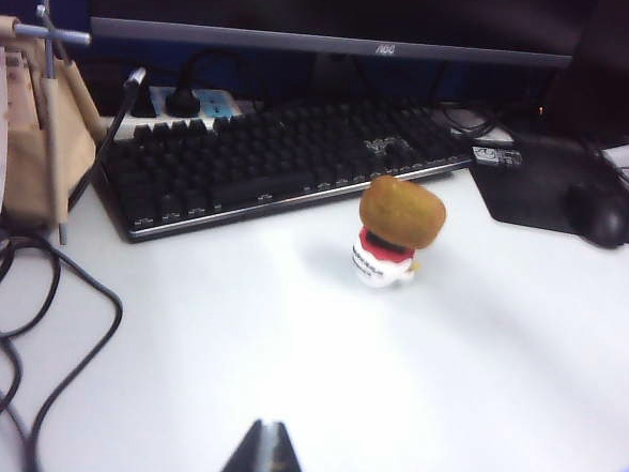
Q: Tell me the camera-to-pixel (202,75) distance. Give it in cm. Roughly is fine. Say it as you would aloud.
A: sixty-three centimetres
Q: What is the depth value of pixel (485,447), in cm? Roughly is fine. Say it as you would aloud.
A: thirty-four centimetres
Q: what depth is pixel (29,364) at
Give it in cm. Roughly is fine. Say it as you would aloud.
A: thirty-two centimetres
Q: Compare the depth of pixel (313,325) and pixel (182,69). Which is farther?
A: pixel (182,69)
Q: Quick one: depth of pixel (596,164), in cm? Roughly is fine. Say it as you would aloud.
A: seventy-six centimetres
